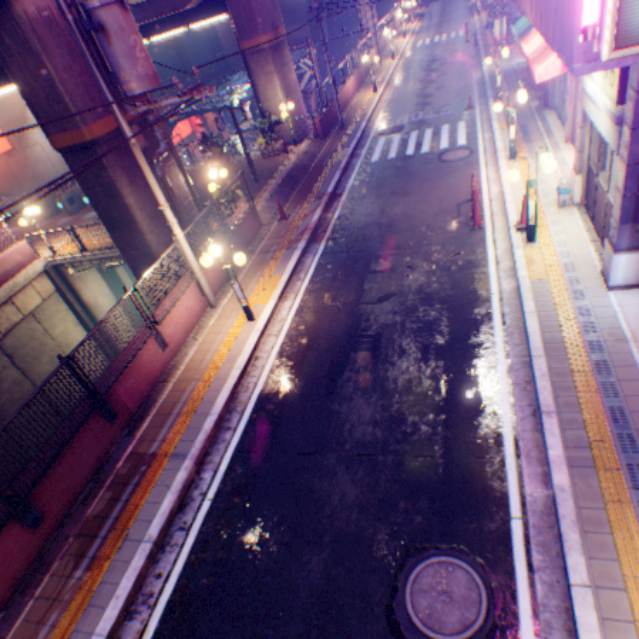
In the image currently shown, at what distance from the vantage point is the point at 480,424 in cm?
786

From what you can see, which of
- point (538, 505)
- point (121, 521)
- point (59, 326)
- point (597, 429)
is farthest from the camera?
point (59, 326)

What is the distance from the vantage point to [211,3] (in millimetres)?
22723

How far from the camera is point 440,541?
21.2ft

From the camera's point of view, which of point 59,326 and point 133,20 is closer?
point 133,20

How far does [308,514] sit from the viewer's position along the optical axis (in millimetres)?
7391

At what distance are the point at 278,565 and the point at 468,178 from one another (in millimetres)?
14149

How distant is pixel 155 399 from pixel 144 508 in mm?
2935

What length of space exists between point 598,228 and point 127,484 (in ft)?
38.8

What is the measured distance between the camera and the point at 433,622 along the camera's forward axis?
5.67 meters

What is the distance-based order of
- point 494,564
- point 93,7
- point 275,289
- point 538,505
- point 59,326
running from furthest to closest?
point 59,326, point 275,289, point 93,7, point 538,505, point 494,564

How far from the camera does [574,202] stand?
12.3m

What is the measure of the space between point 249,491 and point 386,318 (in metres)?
5.17

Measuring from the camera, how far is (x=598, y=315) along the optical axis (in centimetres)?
889

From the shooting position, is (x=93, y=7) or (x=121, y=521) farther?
(x=93, y=7)

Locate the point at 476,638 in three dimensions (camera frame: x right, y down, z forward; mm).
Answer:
(1927, 3921, 5405)

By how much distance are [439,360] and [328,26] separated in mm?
70924

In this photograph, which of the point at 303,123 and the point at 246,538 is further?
the point at 303,123

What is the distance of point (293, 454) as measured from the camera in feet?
27.8

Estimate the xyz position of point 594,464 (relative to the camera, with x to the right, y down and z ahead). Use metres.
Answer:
(4.05, 2.14, 6.51)

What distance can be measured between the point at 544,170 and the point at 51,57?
37.8 feet

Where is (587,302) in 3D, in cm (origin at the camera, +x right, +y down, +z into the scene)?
(555, -34, 927)

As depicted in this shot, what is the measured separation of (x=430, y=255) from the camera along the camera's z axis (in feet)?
42.0
